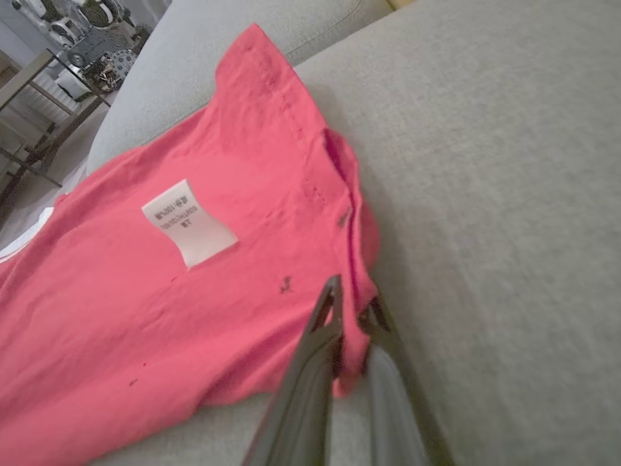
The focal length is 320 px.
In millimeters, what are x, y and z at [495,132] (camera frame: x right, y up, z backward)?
(77, 42, -128)

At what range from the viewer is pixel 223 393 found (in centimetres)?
11.4

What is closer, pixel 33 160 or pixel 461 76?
pixel 461 76

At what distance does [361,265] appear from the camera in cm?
9.8

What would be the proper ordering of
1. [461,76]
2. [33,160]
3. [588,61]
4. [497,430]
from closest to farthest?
[497,430] → [588,61] → [461,76] → [33,160]

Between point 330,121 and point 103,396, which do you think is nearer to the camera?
point 103,396

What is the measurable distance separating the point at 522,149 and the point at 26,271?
0.338m

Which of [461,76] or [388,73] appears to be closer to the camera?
[461,76]

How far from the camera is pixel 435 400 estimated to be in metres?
0.086

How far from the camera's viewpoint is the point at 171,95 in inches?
20.05

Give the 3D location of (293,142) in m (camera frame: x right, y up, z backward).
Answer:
(-0.008, 0.047, -0.174)

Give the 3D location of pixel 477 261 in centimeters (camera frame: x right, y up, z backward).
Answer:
(5.6, -1.0, -10.2)

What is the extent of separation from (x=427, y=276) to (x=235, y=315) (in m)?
0.077

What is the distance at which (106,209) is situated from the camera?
10.15 inches

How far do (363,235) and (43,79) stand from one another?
12.017ft

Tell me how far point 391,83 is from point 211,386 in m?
0.177

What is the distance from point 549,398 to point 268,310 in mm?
95

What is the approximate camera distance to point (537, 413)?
0.073 m

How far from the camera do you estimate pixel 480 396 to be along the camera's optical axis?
81mm

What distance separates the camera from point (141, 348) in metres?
0.148

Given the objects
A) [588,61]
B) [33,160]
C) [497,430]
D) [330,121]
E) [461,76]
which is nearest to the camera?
[497,430]

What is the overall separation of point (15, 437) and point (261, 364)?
5.47 inches

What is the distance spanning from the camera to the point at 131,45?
250.3cm
